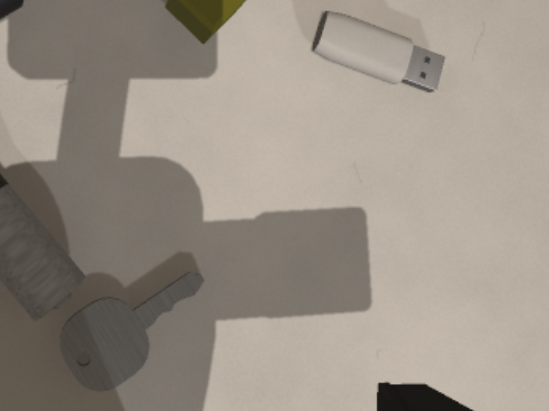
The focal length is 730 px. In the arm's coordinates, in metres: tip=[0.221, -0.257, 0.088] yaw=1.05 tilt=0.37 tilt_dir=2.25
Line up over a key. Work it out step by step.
Key: pixel (118, 335)
Going straight down, the gripper lands at: (85, 315)
Gap right in the image: about 0.009 m
Gap up in the image: about -0.006 m
Image right, in the arm's axes = (cos(yaw), sin(yaw)) = (cos(1.05), sin(1.05)) = (0.498, 0.867)
Image up, in the arm's axes = (-sin(yaw), cos(yaw)) = (-0.867, 0.498)
Move = gap right * image right + gap up * image up = 0.009 * (0.498, 0.867) + (-0.006) * (-0.867, 0.498) = (0.010, 0.005) m
Goal = tip + move = (0.221, -0.257) + (0.010, 0.005) = (0.231, -0.252) m
Length of the move = sqrt(0.010^2 + 0.005^2) = 0.011 m
Already lined up (within 0.02 m)? 0.011 < 0.02, so yes
